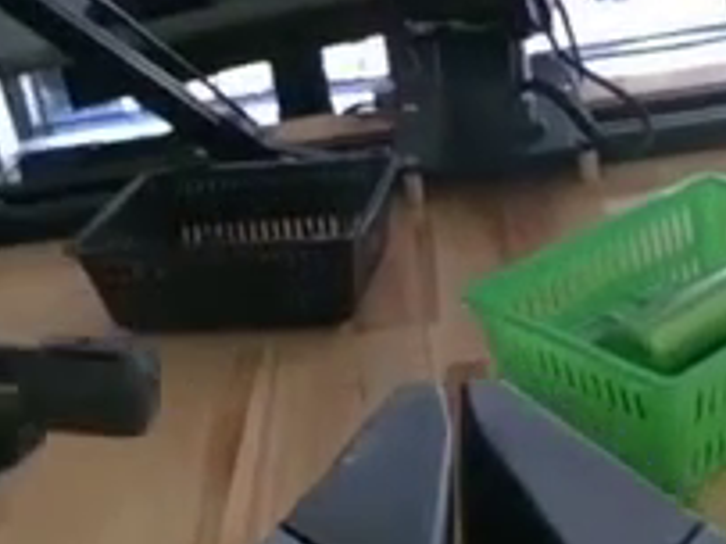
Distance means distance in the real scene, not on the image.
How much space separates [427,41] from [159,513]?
0.36 m

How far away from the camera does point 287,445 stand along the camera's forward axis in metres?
0.49

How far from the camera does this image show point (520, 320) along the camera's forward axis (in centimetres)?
44.4

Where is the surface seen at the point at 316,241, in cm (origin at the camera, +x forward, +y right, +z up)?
(55.7, -2.2, 1.5)

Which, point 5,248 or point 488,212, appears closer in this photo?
point 488,212

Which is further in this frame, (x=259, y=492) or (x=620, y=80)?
(x=620, y=80)

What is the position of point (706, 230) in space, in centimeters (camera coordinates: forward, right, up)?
(51.5, 15.1, 1.9)

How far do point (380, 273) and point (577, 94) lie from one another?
20.6cm

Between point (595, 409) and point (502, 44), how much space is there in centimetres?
33.6

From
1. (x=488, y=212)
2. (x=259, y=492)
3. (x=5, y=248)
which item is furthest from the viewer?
(x=5, y=248)

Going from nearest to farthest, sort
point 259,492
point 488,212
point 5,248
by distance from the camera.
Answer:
point 259,492
point 488,212
point 5,248

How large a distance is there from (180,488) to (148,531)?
0.03 metres

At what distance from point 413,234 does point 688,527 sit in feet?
1.91

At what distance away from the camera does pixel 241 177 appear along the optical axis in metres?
0.67

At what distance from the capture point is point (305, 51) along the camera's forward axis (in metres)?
1.03

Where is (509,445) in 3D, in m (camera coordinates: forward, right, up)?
(0.090, 0.011, -0.013)

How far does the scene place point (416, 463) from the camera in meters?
0.09

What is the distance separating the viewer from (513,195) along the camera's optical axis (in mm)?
689

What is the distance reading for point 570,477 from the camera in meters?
0.08

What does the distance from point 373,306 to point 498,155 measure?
163mm

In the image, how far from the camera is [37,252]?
727 millimetres

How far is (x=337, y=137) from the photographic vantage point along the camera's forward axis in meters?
0.79

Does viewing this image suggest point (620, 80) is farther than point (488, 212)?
Yes
